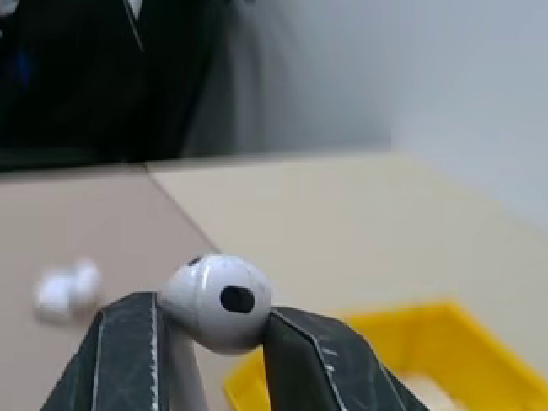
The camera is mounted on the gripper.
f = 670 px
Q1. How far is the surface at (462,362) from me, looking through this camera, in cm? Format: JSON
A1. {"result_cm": 45.7}

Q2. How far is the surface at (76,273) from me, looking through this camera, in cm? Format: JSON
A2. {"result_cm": 54.6}

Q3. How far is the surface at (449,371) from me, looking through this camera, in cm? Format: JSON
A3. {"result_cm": 46.6}

